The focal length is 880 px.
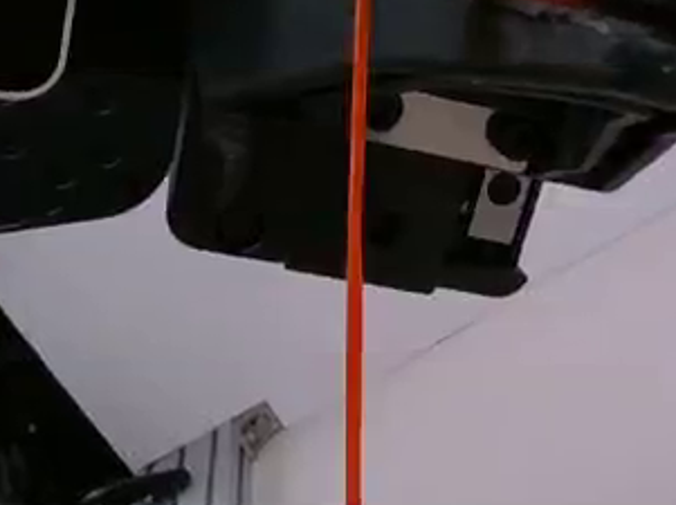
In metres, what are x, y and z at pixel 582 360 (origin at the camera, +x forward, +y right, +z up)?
(0.719, 0.201, -0.089)

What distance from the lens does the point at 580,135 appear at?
0.120 m

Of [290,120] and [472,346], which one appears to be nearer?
[290,120]

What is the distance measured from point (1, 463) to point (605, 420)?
5.546 feet

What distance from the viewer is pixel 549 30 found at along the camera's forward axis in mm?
68

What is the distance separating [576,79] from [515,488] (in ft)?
1.970

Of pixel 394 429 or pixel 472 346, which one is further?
pixel 472 346

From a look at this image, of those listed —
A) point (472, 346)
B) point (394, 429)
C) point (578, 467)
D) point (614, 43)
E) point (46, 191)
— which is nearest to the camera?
point (614, 43)

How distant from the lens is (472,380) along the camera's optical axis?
0.782 meters

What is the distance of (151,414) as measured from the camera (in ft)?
2.873

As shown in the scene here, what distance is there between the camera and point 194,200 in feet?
0.441

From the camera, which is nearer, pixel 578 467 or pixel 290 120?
pixel 290 120

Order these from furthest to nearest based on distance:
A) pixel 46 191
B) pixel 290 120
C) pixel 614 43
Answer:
pixel 46 191 → pixel 290 120 → pixel 614 43

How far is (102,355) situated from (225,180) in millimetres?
757

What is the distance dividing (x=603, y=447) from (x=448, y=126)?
21.22 inches

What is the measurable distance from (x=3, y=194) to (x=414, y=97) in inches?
5.62

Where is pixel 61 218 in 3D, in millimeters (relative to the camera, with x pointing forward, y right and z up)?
(232, -72, 9)

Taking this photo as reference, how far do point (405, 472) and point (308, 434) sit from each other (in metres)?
0.158

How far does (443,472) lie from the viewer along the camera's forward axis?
2.263 feet

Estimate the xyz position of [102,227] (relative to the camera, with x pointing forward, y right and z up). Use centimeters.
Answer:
(81.0, -21.5, 2.2)

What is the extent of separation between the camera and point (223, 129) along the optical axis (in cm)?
13.0

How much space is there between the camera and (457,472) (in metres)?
0.681

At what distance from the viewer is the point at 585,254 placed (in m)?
0.858
